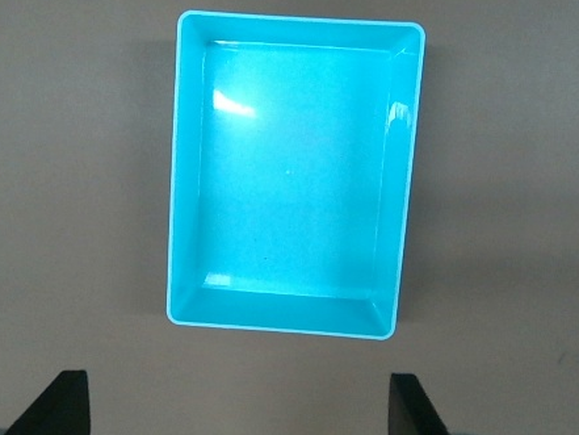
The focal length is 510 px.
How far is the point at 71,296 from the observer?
2.099 ft

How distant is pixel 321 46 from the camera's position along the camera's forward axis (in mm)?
592

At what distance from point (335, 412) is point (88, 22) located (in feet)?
1.873

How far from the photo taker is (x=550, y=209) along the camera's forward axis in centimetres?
62.3

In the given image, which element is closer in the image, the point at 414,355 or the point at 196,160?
the point at 196,160

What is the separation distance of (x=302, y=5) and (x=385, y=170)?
0.700 ft

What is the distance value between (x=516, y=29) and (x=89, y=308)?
2.025 feet

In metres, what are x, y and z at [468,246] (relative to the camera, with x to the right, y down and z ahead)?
(0.218, 0.035, 0.630)

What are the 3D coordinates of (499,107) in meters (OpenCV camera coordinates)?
(0.247, -0.130, 0.604)

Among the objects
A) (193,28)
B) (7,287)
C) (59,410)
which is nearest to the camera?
(59,410)

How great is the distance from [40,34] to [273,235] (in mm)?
369

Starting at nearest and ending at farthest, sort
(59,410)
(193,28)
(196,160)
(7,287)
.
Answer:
(59,410)
(193,28)
(196,160)
(7,287)

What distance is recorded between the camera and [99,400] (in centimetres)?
66.2

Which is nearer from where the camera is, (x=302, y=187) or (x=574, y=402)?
(x=302, y=187)

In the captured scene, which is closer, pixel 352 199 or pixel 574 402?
pixel 352 199

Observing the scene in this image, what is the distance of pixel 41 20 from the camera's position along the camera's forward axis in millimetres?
585

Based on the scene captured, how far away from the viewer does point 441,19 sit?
1.928 feet

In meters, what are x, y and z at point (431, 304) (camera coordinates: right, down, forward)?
(0.176, 0.108, 0.642)

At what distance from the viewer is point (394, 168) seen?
0.562 meters

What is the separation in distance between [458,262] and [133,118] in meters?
0.433

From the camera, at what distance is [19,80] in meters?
0.596

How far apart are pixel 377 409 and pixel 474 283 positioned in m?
0.204

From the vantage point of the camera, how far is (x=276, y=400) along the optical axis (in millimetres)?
662
